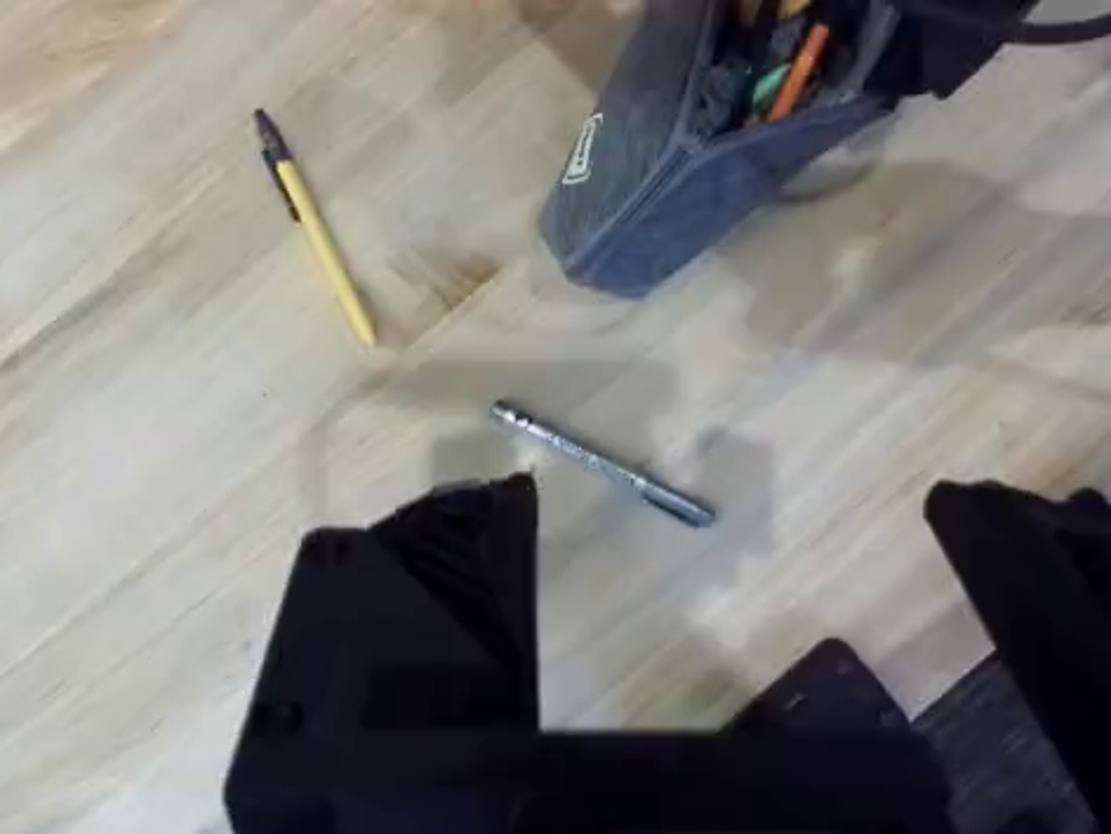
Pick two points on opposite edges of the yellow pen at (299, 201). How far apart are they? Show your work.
Actual span ≈ 14.7 cm
Endpoints: (254, 110), (371, 344)
Span in pixels = √((371 - 254)² + (344 - 110)²) = 262 px
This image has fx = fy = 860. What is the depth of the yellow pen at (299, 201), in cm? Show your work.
Depth = focal length · actual span / span in pixels = 860 · 14.7 / 262 = 48.3 cm
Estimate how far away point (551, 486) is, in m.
0.498
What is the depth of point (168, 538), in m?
0.488
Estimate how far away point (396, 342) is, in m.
0.494
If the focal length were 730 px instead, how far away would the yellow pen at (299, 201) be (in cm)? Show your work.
Depth = focal length · actual span / span in pixels = 730 · 14.7 / 262 = 41.0 cm
